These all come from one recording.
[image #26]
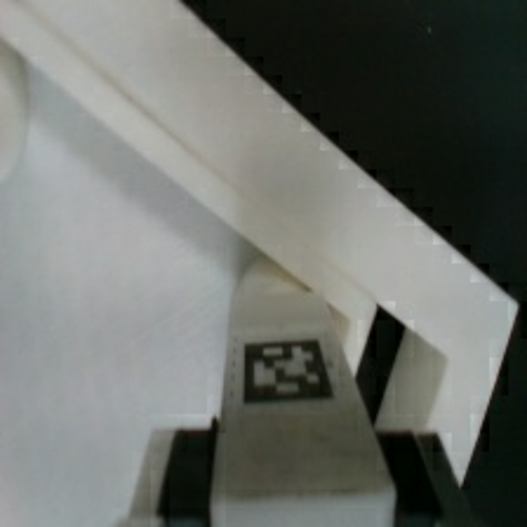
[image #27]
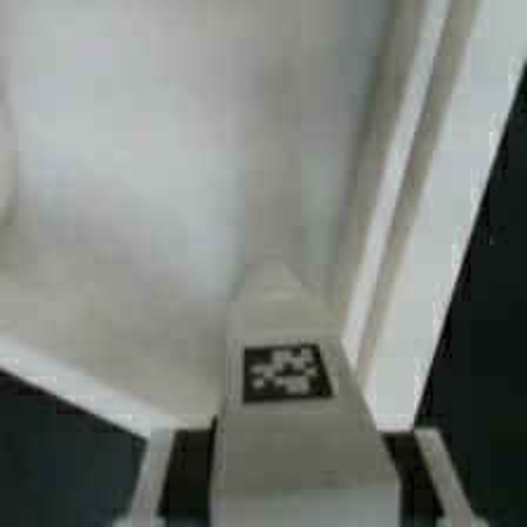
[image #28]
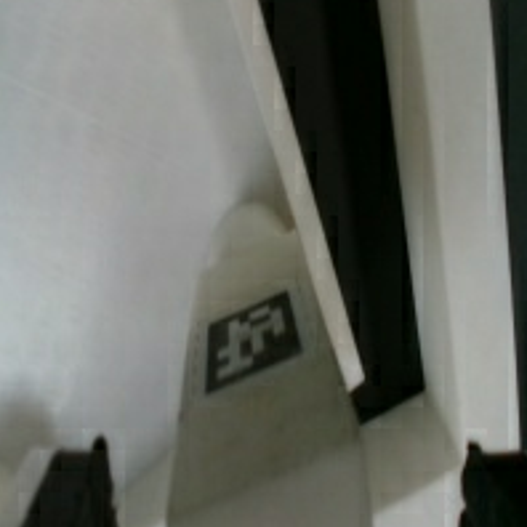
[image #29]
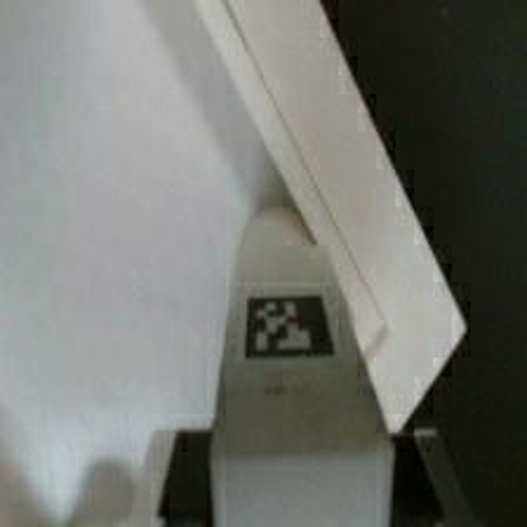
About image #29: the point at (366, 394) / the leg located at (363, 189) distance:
2.4 inches
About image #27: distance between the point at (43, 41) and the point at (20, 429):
3.3 inches
